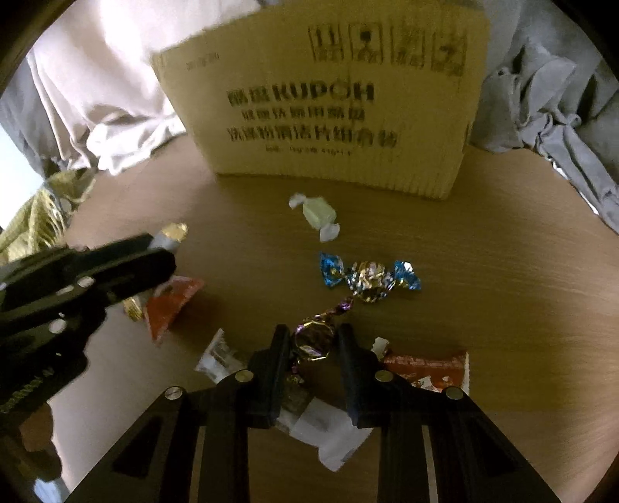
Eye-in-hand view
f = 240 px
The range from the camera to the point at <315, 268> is 0.157 m.
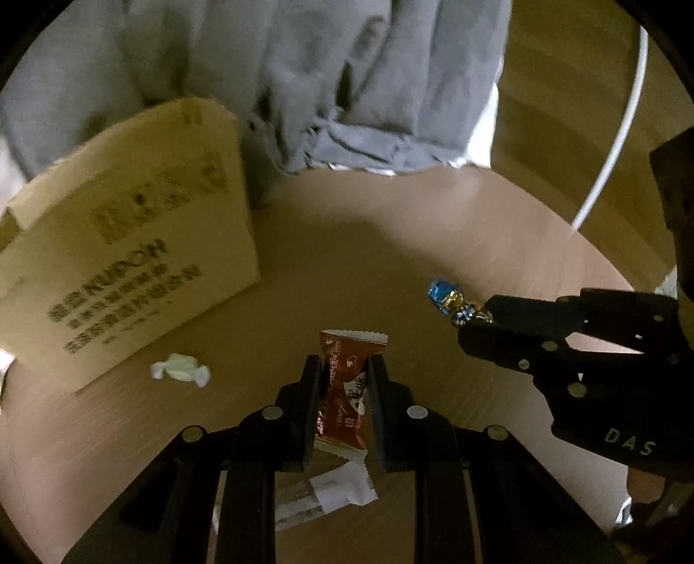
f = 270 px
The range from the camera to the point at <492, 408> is 0.178 m.
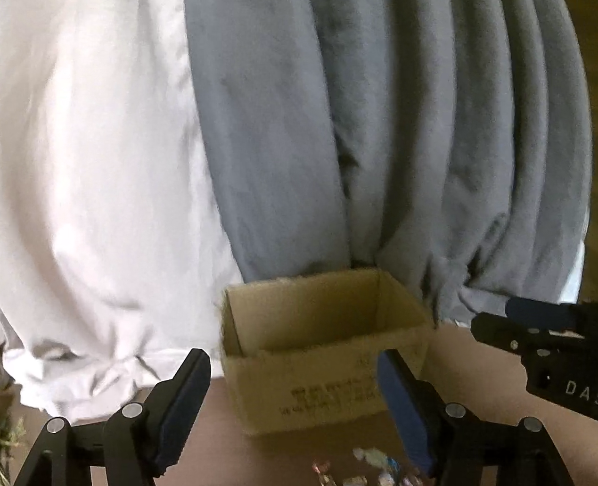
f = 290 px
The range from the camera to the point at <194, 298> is 0.349 m.
